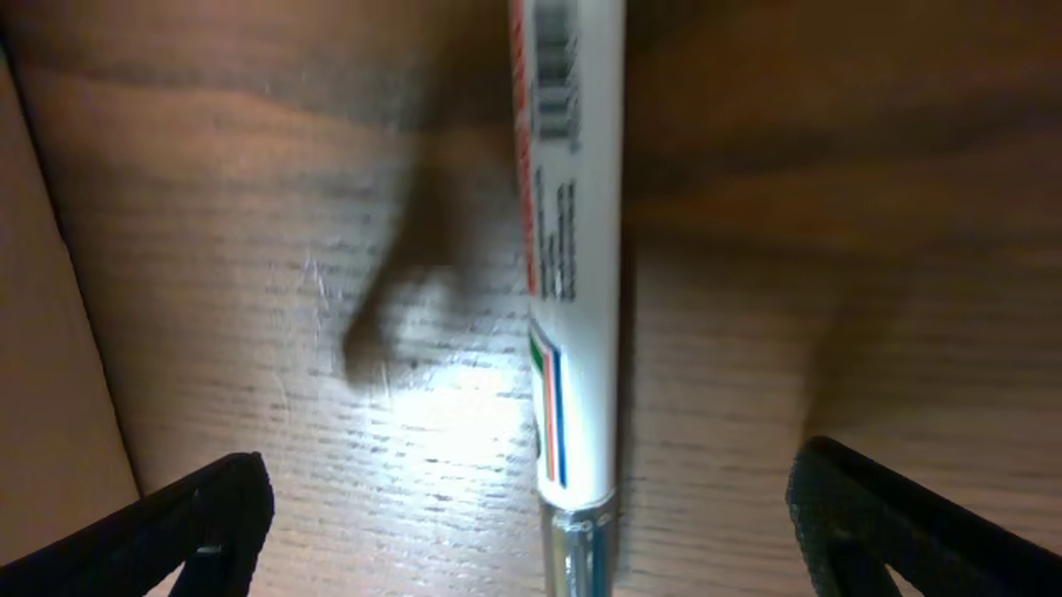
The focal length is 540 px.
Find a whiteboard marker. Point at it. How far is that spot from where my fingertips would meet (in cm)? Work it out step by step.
Where the fingertips would meet: at (525, 493), depth: about 9.5 cm
Whiteboard marker: at (566, 30), depth: about 6.8 cm
Ahead = object depth - fingertip depth = 6.8 - 9.5 = -2.7 cm
Right of the fingertips: about 0.5 cm
Down from the fingertips: about -6.9 cm
Distance = sqrt(ahead^2 + right^2 + down^2) = sqrt((-2.7)^2 + 0.5^2 + (-6.9)^2) = 7.4 cm
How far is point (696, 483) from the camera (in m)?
0.11
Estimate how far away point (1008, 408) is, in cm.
9.3
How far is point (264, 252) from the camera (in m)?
0.11
